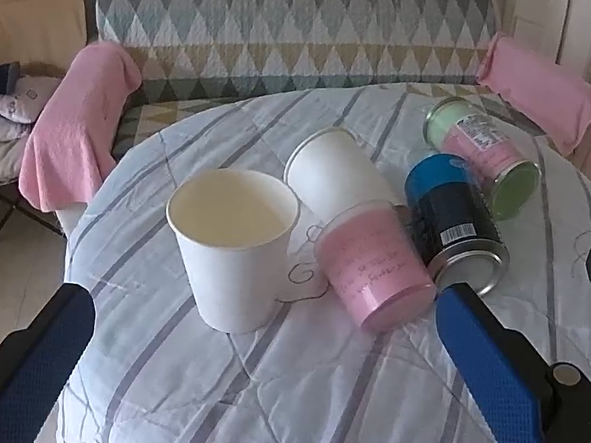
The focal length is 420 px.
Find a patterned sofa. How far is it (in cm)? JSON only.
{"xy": [292, 27], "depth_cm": 137.2}
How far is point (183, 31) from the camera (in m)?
1.307
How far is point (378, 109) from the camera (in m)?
0.517
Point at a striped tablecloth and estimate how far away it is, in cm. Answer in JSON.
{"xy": [306, 431], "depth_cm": 19.2}
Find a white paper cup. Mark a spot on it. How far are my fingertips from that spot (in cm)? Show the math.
Where the fingertips would meet: at (261, 275), depth ≈ 13.1 cm
White paper cup: at (237, 246), depth ≈ 20.2 cm
Forward = object depth - fingertip depth = 20.2 - 13.1 = 7.1 cm
Right of the fingertips ≈ -1.2 cm
Down from the fingertips ≈ 0.4 cm
Distance = sqrt(forward^2 + right^2 + down^2) = sqrt(7.1^2 + (-1.2)^2 + 0.4^2) = 7.2 cm
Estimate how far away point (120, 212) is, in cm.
34.8
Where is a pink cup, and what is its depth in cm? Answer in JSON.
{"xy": [373, 266], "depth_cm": 23.5}
